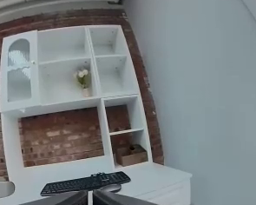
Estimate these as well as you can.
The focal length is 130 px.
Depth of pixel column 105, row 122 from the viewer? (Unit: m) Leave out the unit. 0.853
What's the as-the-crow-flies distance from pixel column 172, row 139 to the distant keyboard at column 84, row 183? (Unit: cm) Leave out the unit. 87.4
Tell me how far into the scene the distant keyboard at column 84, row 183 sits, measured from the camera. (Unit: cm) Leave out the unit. 54.2
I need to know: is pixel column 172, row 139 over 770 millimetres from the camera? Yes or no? yes
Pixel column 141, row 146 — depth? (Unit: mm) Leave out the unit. 985
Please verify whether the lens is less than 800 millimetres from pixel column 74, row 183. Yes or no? yes
